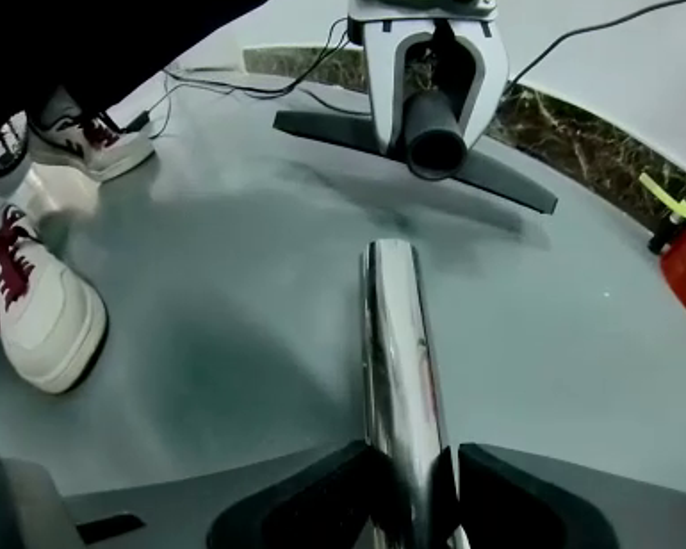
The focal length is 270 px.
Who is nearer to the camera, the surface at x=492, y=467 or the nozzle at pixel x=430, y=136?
surface at x=492, y=467

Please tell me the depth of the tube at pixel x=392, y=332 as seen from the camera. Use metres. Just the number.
0.11

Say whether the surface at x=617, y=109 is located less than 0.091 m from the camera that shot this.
No

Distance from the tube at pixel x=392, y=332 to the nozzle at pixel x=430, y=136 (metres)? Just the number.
0.13

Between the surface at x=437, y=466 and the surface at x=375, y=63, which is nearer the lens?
surface at x=437, y=466

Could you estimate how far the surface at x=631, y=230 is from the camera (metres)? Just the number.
0.24

